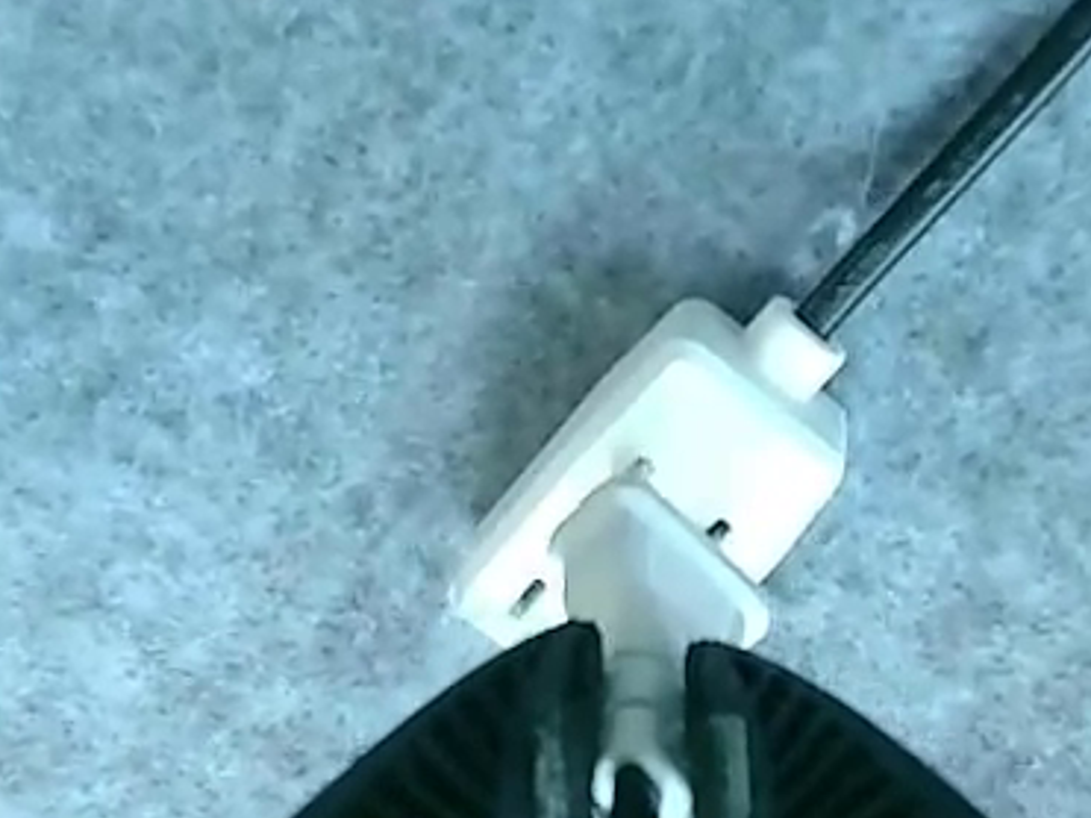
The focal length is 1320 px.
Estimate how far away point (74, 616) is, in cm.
19.6
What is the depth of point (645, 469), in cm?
15.8
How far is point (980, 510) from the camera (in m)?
0.174
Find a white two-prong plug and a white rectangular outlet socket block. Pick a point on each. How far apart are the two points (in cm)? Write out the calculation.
White two-prong plug: pixel (645, 528), depth ≈ 15.1 cm
White rectangular outlet socket block: pixel (713, 410), depth ≈ 15.3 cm
Gap across the image ≈ 1.5 cm
Depth gap = 15.3 − 15.1 = 0.2 cm
Straight-line distance = √(gap across the image² + depth gap²) = √(1.5² + 0.2²) = 1.5 cm
